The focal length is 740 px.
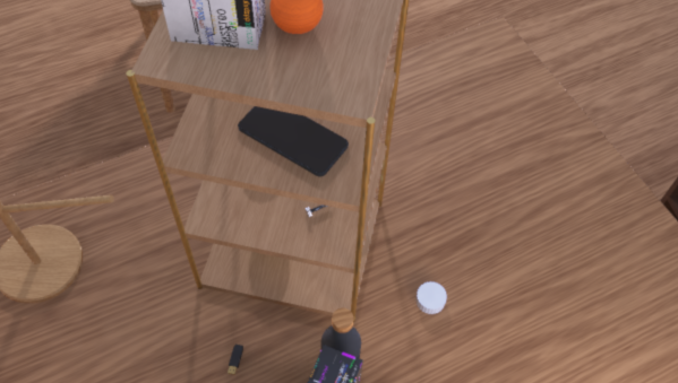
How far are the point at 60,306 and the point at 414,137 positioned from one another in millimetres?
723

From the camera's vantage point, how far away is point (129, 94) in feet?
7.699

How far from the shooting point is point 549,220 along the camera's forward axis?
4.518 feet

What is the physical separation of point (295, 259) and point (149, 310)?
1.034 feet

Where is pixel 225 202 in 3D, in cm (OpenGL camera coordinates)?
(-17.6, -1.8, -115.5)

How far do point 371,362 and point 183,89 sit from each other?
0.612 m

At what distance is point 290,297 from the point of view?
127.0 cm

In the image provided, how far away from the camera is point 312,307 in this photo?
126.1 cm

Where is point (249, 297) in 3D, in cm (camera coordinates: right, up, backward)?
(-15.4, -18.3, -128.3)

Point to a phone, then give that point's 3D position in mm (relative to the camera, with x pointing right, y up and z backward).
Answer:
[294, 138], at (-59, 71, -988)

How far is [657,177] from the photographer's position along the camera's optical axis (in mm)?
2219

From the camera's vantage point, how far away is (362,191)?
2.966 ft

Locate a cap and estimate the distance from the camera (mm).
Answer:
(430, 297), 1268 mm

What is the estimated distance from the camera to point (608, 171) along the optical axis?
1440 millimetres

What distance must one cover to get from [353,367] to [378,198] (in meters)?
0.421

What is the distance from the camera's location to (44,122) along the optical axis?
2.281 m
